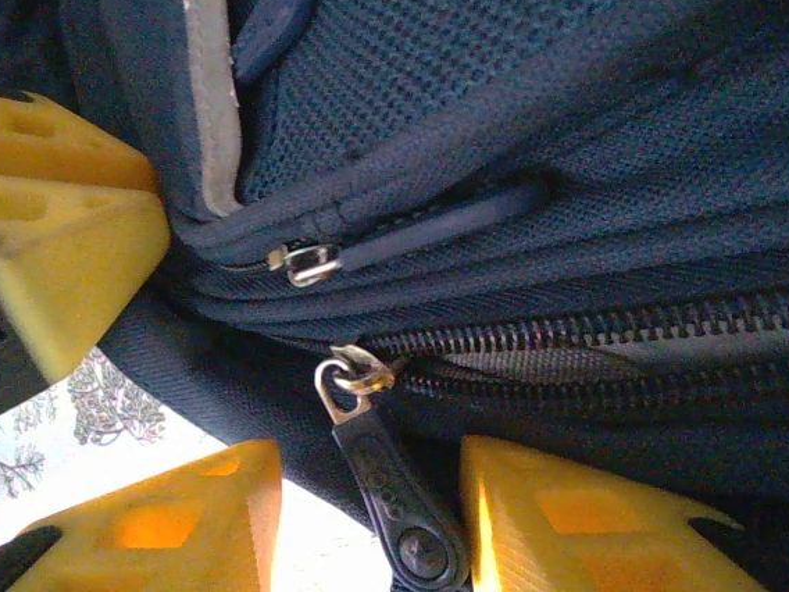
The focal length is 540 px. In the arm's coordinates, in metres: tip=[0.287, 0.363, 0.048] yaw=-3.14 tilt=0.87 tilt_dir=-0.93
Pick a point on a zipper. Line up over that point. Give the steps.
Zipper: pixel (582, 343)
Going straight down, the gripper lands at: (370, 464)
Offset right in the image ≈ 0.038 m
Offset up in the image ≈ 0.019 m
Image right, in the arm's axes = (cos(yaw), sin(yaw)) = (cos(-3.14), sin(-3.14)) = (-1.000, -0.002)
Image up, in the arm's axes = (-sin(yaw), cos(yaw)) = (0.002, -1.000)
Move = offset right × image right + offset up × image up = 0.038 × (-1.000, -0.002) + 0.019 × (0.002, -1.000) = (-0.038, -0.019) m
Target = tip + move = (0.287, 0.363) + (-0.038, -0.019) = (0.249, 0.344) m
Length of the move = √((-0.038)² + (-0.019)²) = 0.042 m
Lined up before the move (within 0.02 m)? 0.042 ≥ 0.02, so no
